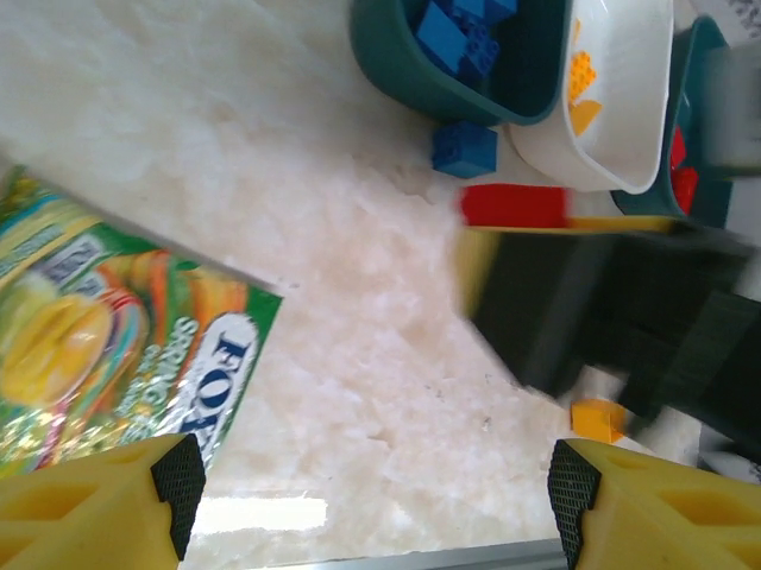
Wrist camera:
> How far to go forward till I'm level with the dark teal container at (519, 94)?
32.5 cm
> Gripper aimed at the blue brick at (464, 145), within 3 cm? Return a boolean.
False
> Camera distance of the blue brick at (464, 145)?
34.0 cm
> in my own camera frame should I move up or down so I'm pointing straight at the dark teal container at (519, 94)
Up
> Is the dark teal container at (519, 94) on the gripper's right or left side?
Right
